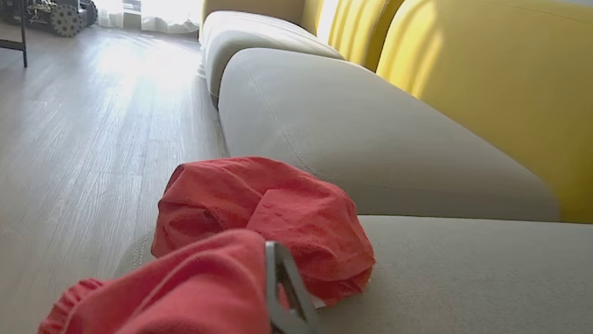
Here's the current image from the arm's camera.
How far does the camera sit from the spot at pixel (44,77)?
6.7 feet
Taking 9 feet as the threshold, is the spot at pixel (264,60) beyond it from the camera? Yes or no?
no
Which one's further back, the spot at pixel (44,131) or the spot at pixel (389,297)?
the spot at pixel (44,131)
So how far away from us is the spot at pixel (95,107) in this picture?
5.9 feet
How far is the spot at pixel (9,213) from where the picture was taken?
3.3 feet
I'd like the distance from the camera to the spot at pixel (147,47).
10.1 feet
